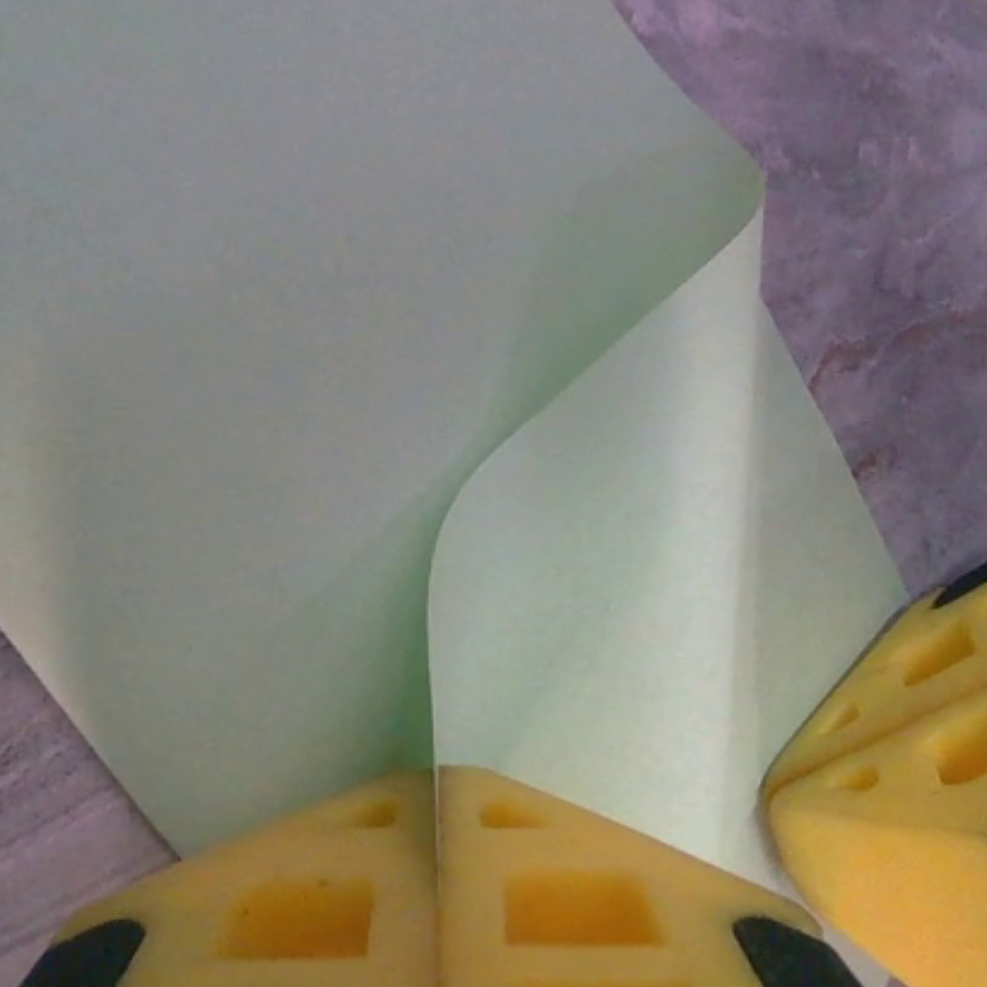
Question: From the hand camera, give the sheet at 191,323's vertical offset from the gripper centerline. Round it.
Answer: The sheet at 191,323 is 0.05m up.

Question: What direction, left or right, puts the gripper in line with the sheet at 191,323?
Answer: left

